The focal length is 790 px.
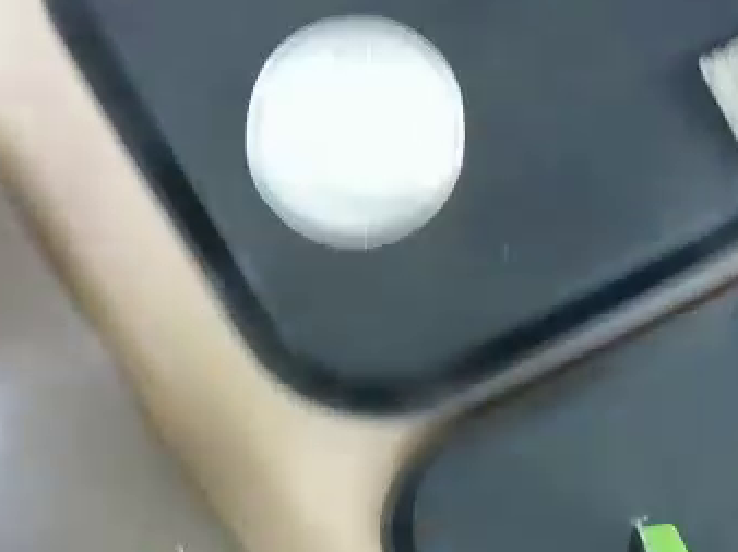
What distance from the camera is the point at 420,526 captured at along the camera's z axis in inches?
13.32

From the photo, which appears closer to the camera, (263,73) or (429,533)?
(263,73)

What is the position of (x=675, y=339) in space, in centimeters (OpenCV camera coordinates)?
(12.6, 2.5, 30.9)

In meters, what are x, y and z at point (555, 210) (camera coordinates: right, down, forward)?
(0.072, -0.026, 0.300)

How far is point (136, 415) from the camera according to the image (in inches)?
13.13

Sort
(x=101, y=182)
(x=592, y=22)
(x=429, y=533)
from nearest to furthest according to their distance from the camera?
(x=592, y=22), (x=101, y=182), (x=429, y=533)

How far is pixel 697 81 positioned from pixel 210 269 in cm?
20.5

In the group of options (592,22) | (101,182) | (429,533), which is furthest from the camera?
(429,533)

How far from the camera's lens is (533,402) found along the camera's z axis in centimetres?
32.0

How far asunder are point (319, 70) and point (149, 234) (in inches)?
3.76

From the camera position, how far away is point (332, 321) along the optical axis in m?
0.317

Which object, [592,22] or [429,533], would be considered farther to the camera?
[429,533]

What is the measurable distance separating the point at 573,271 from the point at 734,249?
0.226 feet

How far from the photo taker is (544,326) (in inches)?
12.29

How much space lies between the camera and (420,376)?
0.320 m

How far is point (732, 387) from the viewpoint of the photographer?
0.313m

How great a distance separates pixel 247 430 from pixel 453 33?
7.24 inches

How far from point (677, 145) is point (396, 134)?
4.32 inches

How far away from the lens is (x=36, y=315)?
1.067ft

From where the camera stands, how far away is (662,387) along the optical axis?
0.314 m

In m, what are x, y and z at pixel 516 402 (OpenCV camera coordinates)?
(0.061, 0.052, 0.320)

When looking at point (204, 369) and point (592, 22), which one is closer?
point (592, 22)

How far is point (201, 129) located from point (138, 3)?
0.188ft
